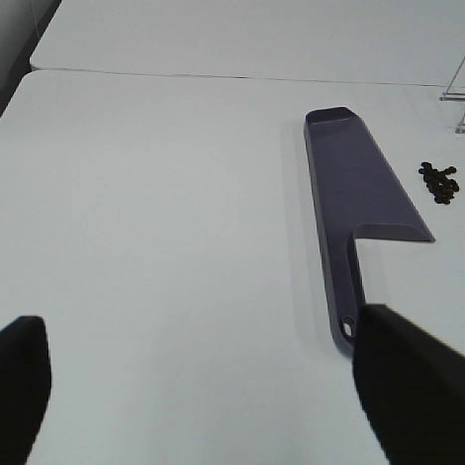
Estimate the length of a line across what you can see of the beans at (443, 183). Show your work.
Physical size ≈ 3.7 cm
Endpoints: (424, 183), (457, 183)
Size in the image = 457 - 424 = 33 px
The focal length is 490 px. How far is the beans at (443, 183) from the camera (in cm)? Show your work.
Distance = focal length * physical size / size in the image = 490 * 3.7 / 33 = 54.9 cm
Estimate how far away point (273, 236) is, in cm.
50.2
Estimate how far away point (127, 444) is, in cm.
36.0
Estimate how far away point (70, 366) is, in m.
0.400
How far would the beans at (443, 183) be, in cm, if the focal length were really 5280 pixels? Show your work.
Distance = focal length * physical size / size in the image = 5280 * 3.7 / 33 = 592.0 cm
